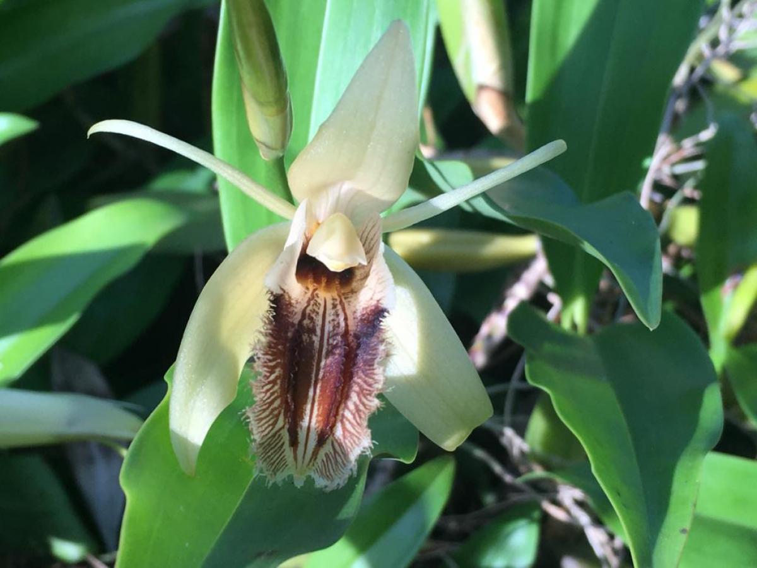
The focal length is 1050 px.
- the orchid flower at (332, 295) width (mm): 65
- the orchid flower at (332, 295) camera distance (mm): 152
- the cream colored petal at (219, 341) → the orchid flower at (332, 295) length (mm): 18
- camera depth of the cream colored petal at (219, 341) (mm): 145
